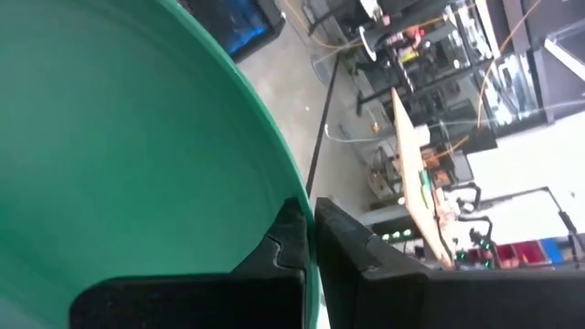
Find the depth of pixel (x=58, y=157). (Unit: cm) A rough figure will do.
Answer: 12
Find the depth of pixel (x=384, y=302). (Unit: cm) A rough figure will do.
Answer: 5
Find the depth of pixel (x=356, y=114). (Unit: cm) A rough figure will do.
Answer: 405
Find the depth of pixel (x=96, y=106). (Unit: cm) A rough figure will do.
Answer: 12
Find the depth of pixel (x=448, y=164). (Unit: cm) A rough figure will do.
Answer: 351
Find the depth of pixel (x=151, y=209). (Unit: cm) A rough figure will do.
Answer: 14
